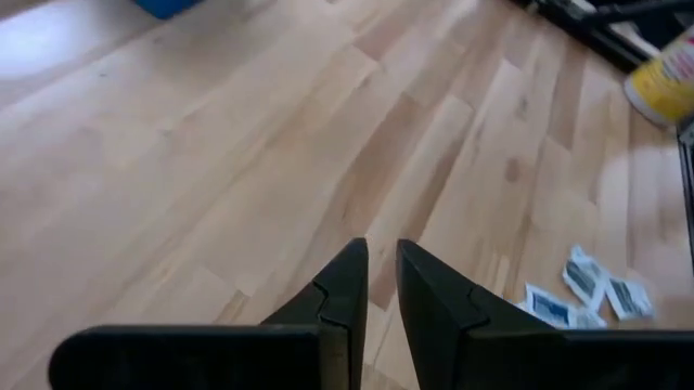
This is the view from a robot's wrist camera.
**Which is further into the scene, pixel (x=428, y=152) or pixel (x=354, y=234)?**
pixel (x=428, y=152)

**pixel (x=407, y=139) further from lens than pixel (x=62, y=291)
Reply YES or NO.**
YES

**From the camera, how far is pixel (x=422, y=196)? I need it in millimetres. Number only.**
334

